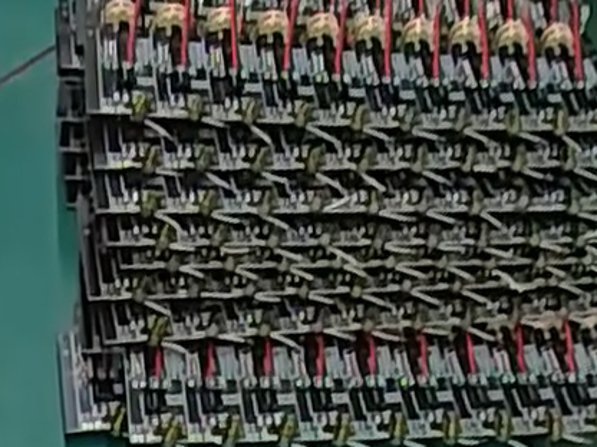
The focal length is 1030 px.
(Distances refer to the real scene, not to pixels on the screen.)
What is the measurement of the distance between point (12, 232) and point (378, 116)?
6.32 inches

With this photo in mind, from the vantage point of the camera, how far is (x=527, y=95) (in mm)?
326

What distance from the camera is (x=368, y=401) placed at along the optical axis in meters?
0.292

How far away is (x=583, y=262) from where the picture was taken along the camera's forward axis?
12.62 inches

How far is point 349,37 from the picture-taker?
330mm

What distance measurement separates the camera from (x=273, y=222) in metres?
0.290

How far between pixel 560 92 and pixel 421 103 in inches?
1.86

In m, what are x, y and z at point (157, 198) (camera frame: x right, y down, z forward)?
(-0.038, -0.007, 0.279)

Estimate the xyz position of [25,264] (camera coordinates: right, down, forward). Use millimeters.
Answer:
(-108, 16, 400)

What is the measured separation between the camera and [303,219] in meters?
0.293

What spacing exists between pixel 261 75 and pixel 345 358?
87 millimetres

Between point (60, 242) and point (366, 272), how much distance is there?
0.482ft

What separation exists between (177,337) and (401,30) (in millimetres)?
126

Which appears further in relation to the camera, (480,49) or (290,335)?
(480,49)

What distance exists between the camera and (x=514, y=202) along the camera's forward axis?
31.4 centimetres

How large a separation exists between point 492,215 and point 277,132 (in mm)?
69

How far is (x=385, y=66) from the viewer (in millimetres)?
322

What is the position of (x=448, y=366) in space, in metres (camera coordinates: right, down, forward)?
(0.045, 0.043, 0.309)

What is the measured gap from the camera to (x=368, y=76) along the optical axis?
1.044 ft

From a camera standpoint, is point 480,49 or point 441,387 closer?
point 441,387

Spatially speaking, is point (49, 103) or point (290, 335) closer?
point (290, 335)
